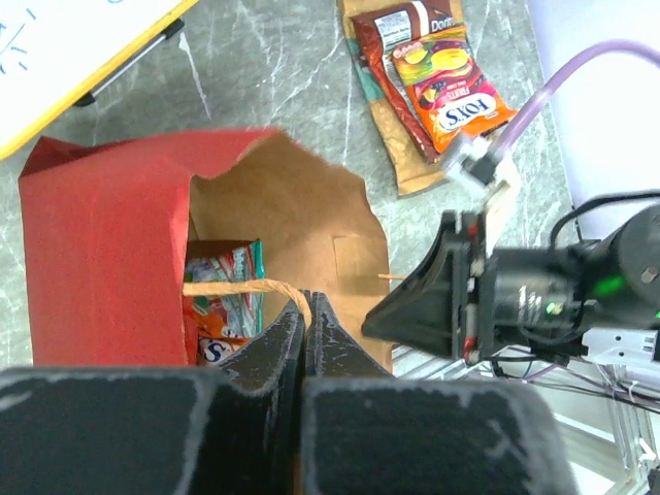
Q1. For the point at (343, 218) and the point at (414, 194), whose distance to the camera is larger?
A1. I'd go with the point at (414, 194).

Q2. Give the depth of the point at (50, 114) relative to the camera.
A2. It's 28.2 cm away.

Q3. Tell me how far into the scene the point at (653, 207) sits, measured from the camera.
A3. It's 20.1 cm away.

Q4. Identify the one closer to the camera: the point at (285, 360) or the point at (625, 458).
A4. The point at (285, 360).

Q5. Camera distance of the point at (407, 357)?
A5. Estimated at 57.5 cm.

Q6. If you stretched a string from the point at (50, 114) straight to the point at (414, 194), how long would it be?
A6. About 44.1 cm, straight-line.

